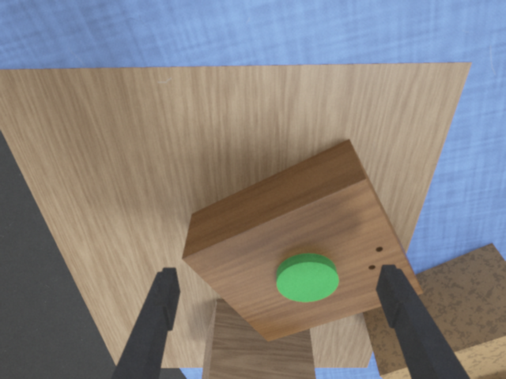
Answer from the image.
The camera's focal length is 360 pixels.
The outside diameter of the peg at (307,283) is 0.036 m.
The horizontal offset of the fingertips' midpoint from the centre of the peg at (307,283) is 0.045 m.
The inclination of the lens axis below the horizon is 53 deg.
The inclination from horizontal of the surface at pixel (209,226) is 90 deg.
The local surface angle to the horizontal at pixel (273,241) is 0 deg.
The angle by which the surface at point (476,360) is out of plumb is 90 deg.
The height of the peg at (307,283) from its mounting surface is 0.007 m.
